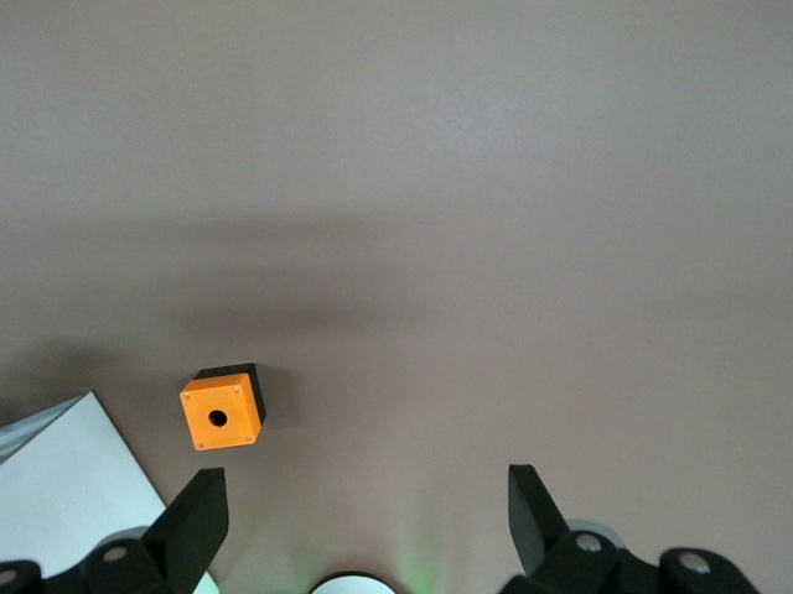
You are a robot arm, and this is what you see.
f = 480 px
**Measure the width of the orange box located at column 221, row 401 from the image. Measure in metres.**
0.088 m

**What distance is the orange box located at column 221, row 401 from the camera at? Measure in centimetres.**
54.9 cm

